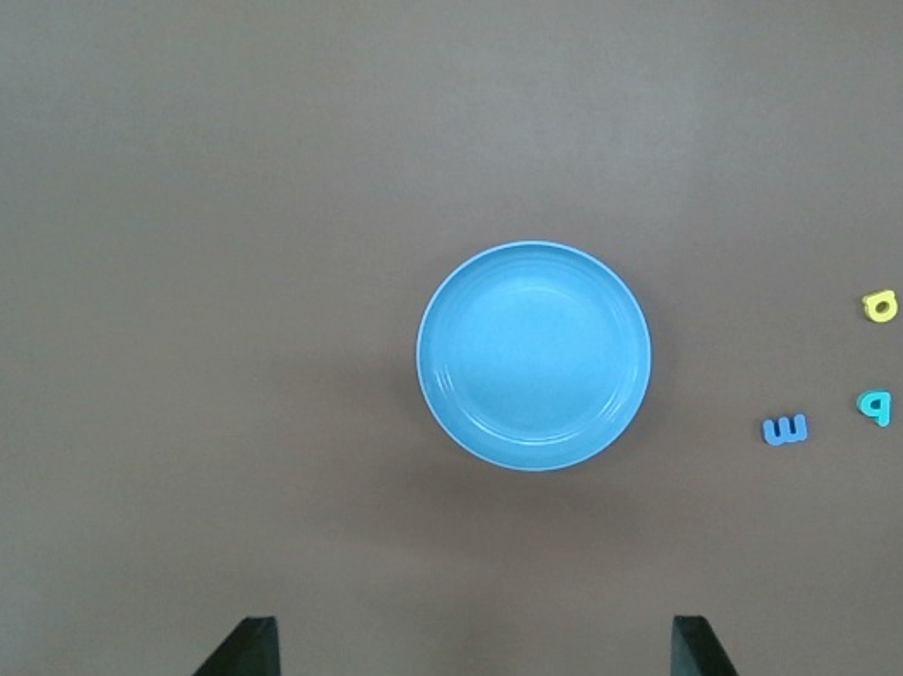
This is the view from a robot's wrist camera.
<question>Would a 0.29 metres advance of the TCP along its approach vector fall short of the blue plate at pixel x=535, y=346?
[1] Yes
[2] No</question>
<answer>1</answer>
<question>What move in the plane at right angles to the fingers makes the tool tip face the blue plate head-on?
[1] left by 0.02 metres; up by 0.05 metres
[2] right by 0.02 metres; down by 0.05 metres
[3] left by 0.02 metres; down by 0.05 metres
[4] right by 0.02 metres; up by 0.05 metres</question>
<answer>4</answer>
